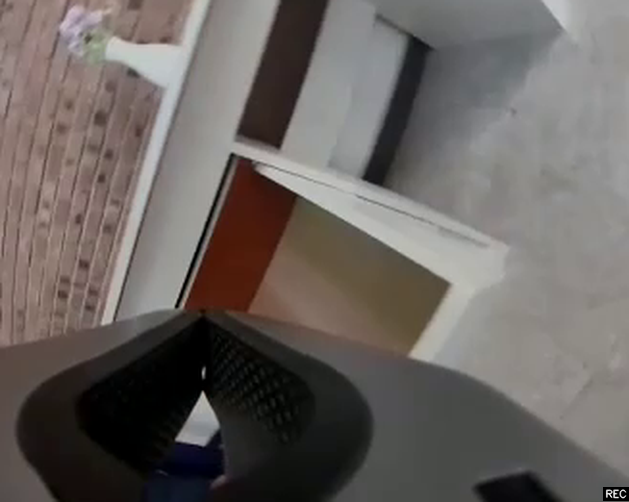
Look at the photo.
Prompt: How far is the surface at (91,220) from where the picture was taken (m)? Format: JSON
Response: {"value_m": 0.753}

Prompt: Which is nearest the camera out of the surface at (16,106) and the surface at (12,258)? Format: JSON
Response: {"value": "surface at (16,106)"}

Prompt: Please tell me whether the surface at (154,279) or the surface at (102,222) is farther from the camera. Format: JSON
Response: {"value": "surface at (102,222)"}

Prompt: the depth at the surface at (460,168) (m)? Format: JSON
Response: {"value_m": 0.780}

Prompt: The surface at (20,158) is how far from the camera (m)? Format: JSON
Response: {"value_m": 0.559}

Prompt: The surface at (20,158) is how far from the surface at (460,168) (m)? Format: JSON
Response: {"value_m": 1.311}

